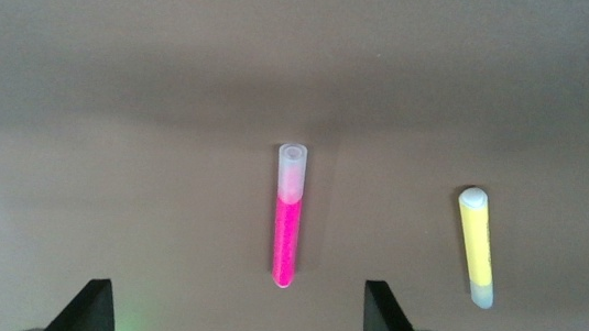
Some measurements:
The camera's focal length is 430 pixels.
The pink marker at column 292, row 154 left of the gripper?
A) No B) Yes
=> A
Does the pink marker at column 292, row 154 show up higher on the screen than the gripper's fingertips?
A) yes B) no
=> A
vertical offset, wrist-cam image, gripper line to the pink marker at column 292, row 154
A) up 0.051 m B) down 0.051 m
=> A
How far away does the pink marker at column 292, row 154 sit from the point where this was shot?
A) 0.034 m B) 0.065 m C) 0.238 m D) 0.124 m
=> C
